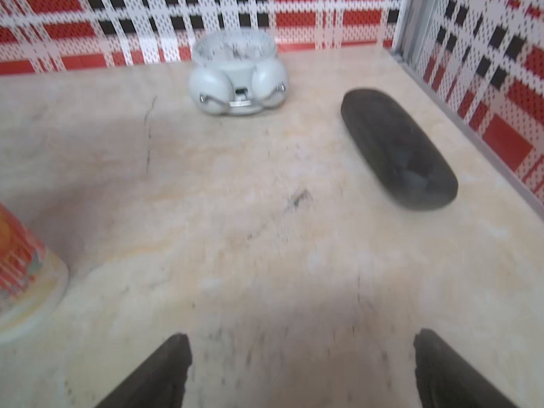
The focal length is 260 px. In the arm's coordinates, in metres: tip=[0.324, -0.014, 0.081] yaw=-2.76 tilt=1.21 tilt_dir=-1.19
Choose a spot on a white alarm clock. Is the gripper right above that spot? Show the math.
White alarm clock: at (239, 75)
Spot straight below the gripper: (300, 397)
Offset right in the image ≈ -0.071 m
Offset up in the image ≈ 0.277 m
Image right, in the arm's axes = (cos(yaw), sin(yaw)) = (cos(-2.76), sin(-2.76)) = (-0.928, -0.372)
Image up, in the arm's axes = (-sin(yaw), cos(yaw)) = (0.372, -0.928)
Move = offset right * image right + offset up * image up = -0.071 * (-0.928, -0.372) + 0.277 * (0.372, -0.928) = (0.169, -0.231) m
New position = tip + move = (0.324, -0.014) + (0.169, -0.231) = (0.493, -0.245) m
Distance to move = sqrt(0.169^2 + (-0.231)^2) = 0.286 m
Lined up (within 0.02 m)? 0.286 >= 0.02, so no
